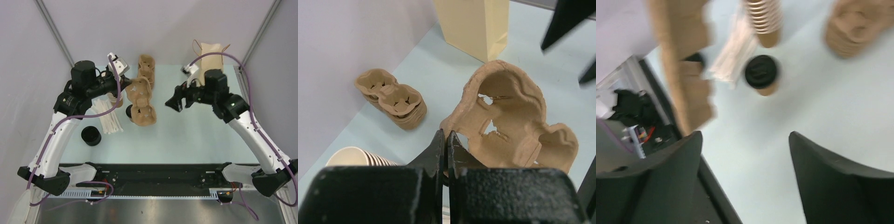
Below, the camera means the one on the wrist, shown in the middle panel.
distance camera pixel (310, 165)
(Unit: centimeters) The depth is 62.3 centimeters.
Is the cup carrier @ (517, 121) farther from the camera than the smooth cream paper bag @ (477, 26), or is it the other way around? I think the smooth cream paper bag.
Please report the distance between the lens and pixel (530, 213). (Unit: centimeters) 3.0 centimeters, roughly.
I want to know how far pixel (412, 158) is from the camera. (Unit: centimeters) Roughly 56.0 centimeters from the viewpoint.
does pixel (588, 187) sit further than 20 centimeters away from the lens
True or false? true
